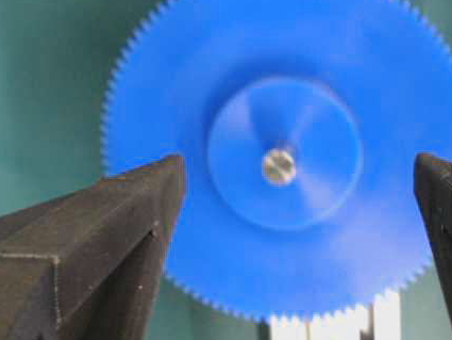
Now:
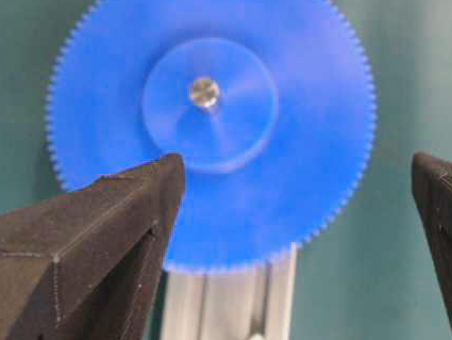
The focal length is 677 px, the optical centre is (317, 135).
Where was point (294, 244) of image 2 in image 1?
[388, 290]
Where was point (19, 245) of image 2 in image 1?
on the gripper
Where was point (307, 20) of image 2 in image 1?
[389, 39]
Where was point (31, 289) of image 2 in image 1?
on the gripper
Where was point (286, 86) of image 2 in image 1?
[369, 125]
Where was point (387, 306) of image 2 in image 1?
out of view
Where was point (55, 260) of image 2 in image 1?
on the gripper
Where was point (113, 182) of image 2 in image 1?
on the gripper
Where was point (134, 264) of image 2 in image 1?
on the gripper
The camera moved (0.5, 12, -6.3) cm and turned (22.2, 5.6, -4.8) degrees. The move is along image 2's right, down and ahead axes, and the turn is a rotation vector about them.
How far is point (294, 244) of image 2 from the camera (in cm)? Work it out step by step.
Same point in image 1: (388, 290)
Lens distortion: small
With the camera's turn undone = (388, 290) rotated by (-22.2, -5.6, 4.8) degrees = (300, 613)
Parallax in y = 613 − 244 = 369 px
Pixels from centre = 613 − 135 = 478 px
Depth = (focal length × move down − pixels from centre × move ahead) ÷ parallax = (677 × 12 − 478 × (-6.3)) ÷ 369 = (8124 − (-3011.4)) ÷ 369 = 11135.4 ÷ 369 = 30.2 cm
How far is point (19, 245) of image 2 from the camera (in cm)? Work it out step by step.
Same point in image 1: it moves with the camera, so can't triangulate
Estimated depth ≈ 10.3 cm
